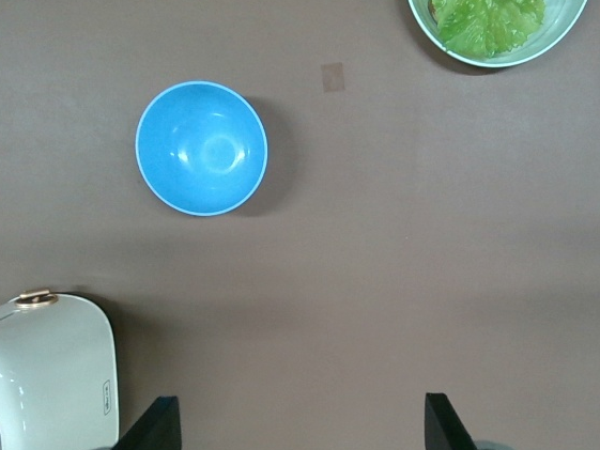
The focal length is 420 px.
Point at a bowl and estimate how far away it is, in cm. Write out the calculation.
Location: (200, 140)
Edges: (201, 81), (201, 215)
Size in the image = 215 − 81 = 134 px
Real size ≈ 13.5 cm
Depth = focal length × real size / size in the image = 420 × 13.5 / 134 = 42.3 cm
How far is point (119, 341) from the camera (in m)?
0.515
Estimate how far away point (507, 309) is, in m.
0.512
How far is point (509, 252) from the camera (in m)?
0.499
